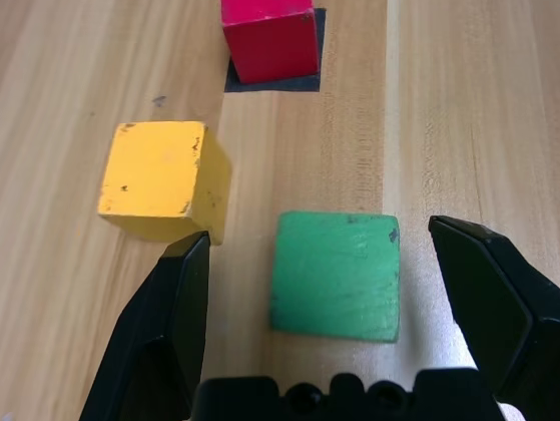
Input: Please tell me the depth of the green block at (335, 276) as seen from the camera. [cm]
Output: roughly 13.1 centimetres
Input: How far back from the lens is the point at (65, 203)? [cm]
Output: roughly 19.4 centimetres
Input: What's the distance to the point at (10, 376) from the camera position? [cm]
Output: roughly 16.7 centimetres
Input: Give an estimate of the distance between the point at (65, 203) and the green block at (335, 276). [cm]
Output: roughly 14.2 centimetres
